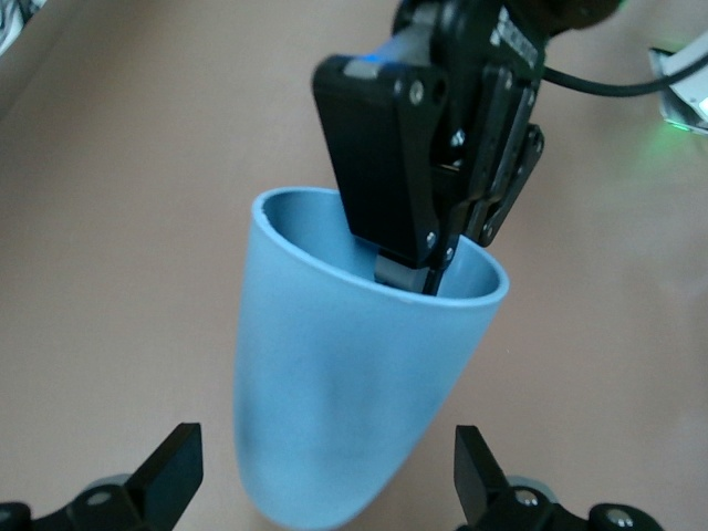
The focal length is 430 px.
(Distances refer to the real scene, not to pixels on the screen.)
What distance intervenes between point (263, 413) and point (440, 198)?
122mm

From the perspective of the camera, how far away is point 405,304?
148 mm

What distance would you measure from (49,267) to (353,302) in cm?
38.8

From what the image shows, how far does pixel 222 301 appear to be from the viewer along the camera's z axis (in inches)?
16.79

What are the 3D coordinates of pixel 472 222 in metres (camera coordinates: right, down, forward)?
(0.057, -0.023, 0.211)

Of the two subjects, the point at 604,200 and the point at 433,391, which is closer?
the point at 433,391

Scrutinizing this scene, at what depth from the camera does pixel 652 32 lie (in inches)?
29.21

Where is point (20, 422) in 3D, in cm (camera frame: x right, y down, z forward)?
(-27.8, 12.5, 35.1)

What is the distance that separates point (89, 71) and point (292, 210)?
46.2 centimetres

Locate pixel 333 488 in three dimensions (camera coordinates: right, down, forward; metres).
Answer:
(-0.011, 0.099, 0.193)

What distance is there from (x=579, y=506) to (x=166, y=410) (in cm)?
40.3

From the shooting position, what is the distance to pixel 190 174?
476 mm

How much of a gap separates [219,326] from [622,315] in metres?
0.465

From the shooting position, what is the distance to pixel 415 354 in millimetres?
161

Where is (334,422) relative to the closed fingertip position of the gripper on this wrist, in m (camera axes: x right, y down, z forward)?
(0.001, 0.000, 0.011)

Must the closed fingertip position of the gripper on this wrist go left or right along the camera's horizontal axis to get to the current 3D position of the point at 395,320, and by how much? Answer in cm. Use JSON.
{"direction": "right", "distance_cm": 2.4}

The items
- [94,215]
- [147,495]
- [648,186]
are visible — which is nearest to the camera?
[147,495]

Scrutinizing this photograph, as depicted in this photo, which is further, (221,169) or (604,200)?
(604,200)

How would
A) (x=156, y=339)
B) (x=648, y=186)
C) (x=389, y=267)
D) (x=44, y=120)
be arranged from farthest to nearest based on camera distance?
(x=648, y=186)
(x=44, y=120)
(x=156, y=339)
(x=389, y=267)

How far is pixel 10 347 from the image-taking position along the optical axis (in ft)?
1.217

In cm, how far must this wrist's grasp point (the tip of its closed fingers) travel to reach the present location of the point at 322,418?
1.1

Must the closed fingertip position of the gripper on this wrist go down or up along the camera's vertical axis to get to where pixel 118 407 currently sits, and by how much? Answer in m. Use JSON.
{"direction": "down", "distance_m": 0.057}

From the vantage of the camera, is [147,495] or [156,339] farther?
[156,339]

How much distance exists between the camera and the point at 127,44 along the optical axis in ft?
1.755

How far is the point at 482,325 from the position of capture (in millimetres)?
173

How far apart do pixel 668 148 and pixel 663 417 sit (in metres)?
0.424

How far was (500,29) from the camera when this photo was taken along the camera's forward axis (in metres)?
0.170
